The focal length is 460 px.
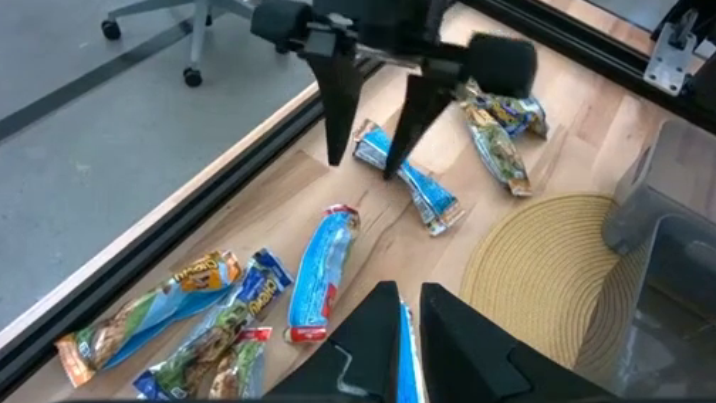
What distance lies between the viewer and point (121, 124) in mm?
1519

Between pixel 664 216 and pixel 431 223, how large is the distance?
0.651 feet

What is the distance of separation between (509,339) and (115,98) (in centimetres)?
176.4

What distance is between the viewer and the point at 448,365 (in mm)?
77

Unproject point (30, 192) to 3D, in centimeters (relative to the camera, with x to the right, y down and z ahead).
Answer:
(-93.5, -2.6, 132.3)

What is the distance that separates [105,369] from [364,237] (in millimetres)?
223

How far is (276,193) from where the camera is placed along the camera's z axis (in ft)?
1.406

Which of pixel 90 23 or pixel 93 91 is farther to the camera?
pixel 90 23

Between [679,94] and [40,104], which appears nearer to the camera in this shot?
[679,94]

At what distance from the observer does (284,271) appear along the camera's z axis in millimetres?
375

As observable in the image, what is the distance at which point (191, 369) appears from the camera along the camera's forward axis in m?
0.305

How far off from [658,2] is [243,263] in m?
3.324

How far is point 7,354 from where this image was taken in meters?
0.300

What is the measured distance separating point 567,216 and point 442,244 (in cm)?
14.8

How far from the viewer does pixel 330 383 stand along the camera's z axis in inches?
2.36

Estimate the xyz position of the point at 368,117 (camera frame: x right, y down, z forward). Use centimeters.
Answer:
(1.2, -9.2, 51.0)

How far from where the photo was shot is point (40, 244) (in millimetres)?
1235

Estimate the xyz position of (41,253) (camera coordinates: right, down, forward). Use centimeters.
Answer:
(-83.8, 13.8, 122.2)

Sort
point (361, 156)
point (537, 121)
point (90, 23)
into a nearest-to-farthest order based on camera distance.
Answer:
point (361, 156) → point (537, 121) → point (90, 23)

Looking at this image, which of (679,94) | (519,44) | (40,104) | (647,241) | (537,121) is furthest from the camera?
(40,104)

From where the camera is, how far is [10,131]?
1439 mm

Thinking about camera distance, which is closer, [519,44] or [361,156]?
[519,44]

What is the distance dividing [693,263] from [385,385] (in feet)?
1.472
